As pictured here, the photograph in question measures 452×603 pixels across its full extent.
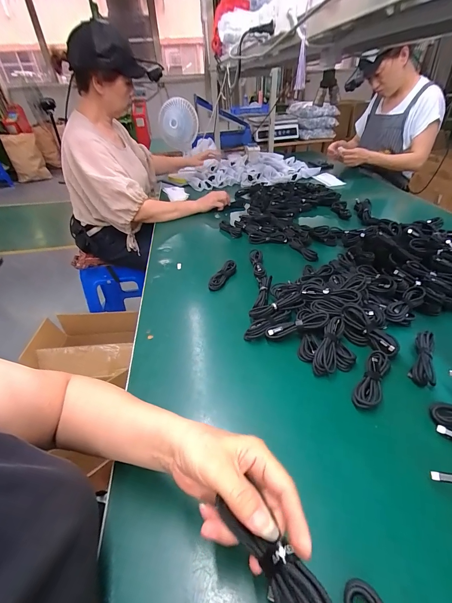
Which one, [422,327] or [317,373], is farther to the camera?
[422,327]

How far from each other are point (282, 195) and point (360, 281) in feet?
2.253

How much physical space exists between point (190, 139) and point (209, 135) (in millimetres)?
174

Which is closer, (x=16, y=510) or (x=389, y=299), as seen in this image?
(x=16, y=510)

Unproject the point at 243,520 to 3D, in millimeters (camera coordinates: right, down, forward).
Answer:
(12, 156, 202)

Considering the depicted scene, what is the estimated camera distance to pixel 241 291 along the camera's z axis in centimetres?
85.7

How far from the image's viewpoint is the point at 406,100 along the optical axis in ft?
4.058

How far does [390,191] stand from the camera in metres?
1.272

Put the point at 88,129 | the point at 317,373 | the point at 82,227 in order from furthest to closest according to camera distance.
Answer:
1. the point at 82,227
2. the point at 88,129
3. the point at 317,373

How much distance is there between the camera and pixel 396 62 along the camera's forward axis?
1165 mm

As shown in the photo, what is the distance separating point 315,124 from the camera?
5.895 ft

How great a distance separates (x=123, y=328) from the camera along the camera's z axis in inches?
46.55

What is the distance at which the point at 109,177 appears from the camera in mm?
894

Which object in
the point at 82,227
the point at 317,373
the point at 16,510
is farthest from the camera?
the point at 82,227

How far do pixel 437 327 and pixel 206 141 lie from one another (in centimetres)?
153.5

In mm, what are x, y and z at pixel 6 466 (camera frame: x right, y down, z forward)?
(-162, 121, 208)

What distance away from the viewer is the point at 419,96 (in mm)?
1165

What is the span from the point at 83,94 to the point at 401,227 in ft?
3.482

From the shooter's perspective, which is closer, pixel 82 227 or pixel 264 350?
pixel 264 350

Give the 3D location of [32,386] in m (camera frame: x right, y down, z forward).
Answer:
(-0.202, 0.089, 0.294)

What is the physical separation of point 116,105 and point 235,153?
980 mm

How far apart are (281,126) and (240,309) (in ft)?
5.081

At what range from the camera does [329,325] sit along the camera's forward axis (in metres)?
0.498
